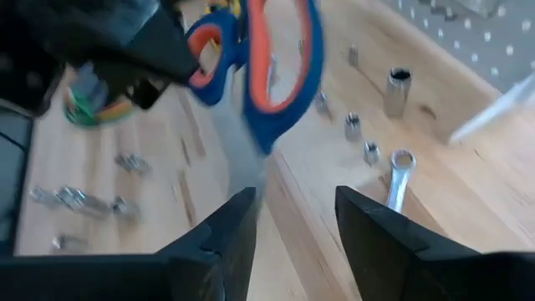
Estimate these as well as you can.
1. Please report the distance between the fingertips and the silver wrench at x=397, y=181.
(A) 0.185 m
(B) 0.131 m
A
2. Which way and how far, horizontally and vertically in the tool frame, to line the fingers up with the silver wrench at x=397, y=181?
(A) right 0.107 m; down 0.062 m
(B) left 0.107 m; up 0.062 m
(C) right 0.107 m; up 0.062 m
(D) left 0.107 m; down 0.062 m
A
